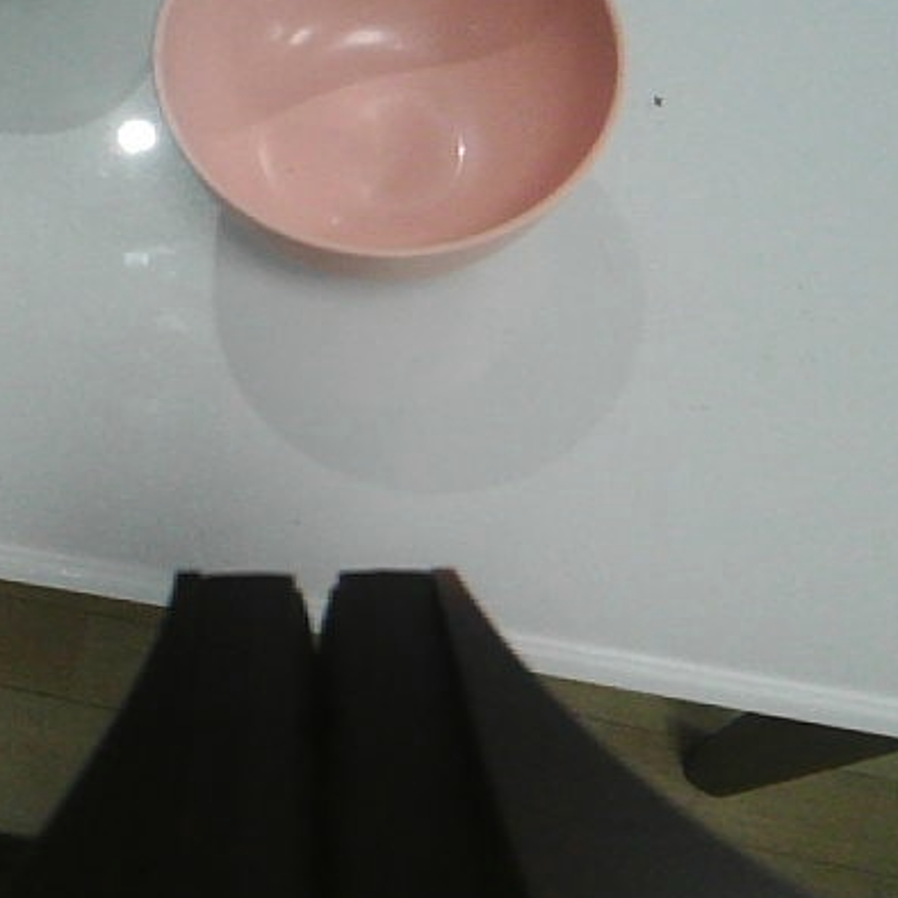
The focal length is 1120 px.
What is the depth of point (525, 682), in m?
0.089
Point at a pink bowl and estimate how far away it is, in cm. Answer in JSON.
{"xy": [390, 55], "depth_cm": 37.3}
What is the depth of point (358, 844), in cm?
7.6
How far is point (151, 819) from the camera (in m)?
0.075
